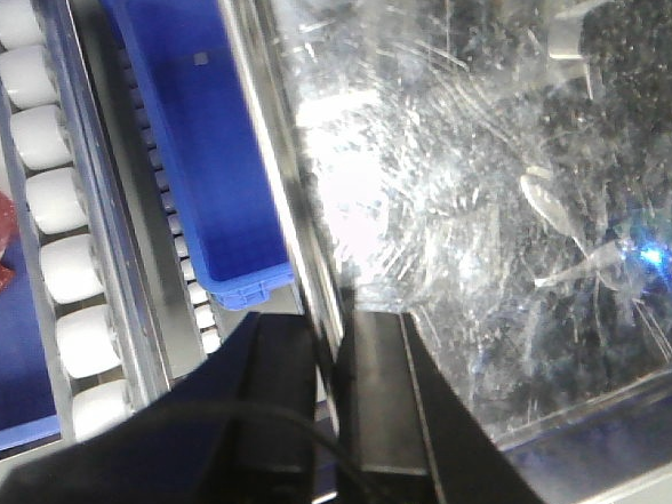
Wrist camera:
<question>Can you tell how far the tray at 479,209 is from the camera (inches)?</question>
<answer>6.2</answer>
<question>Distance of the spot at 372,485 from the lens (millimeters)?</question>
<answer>76</answer>
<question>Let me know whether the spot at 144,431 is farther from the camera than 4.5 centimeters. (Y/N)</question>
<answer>Y</answer>
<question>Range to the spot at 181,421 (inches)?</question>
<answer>3.0</answer>
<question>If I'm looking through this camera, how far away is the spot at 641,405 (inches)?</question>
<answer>6.9</answer>
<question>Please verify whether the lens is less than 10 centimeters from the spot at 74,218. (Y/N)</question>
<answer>N</answer>
